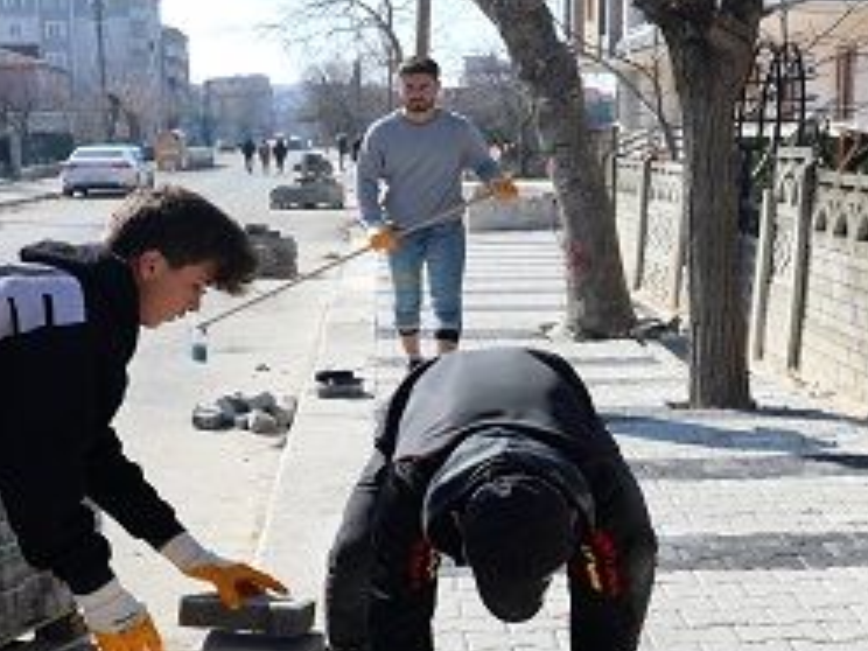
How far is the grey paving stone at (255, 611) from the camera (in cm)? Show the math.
Edge pixels: (177, 611), (316, 618)
Actual span ≈ 34.8 cm
Span in pixels = √((316 − 177)² + (618 − 611)²) = 139 px
Focal length ≈ 1550 px
Depth = focal length × actual span / span in pixels = 1550 × 34.8 / 139 = 388.1 cm
